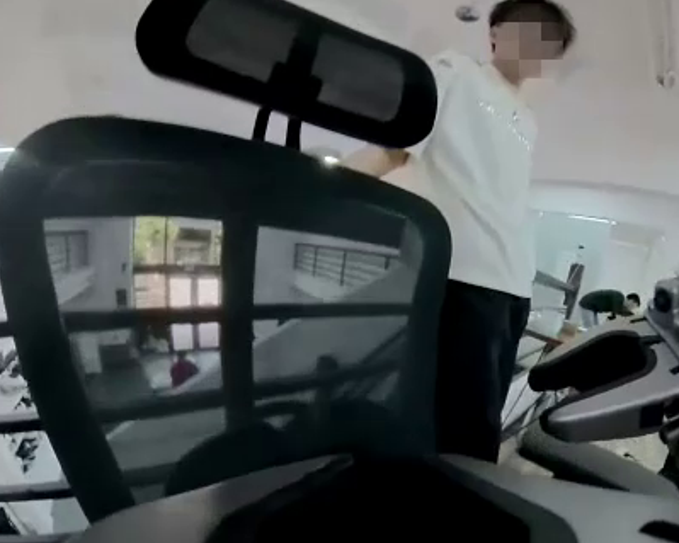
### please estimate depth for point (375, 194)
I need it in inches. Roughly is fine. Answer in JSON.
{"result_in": 14}

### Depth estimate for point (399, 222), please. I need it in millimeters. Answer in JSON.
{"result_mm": 374}

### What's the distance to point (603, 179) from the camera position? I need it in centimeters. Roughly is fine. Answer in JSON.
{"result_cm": 204}

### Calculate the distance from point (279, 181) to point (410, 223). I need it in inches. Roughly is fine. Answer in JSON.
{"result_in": 8}

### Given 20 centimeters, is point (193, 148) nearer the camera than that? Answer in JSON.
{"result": false}

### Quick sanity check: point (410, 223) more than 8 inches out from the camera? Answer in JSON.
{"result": true}

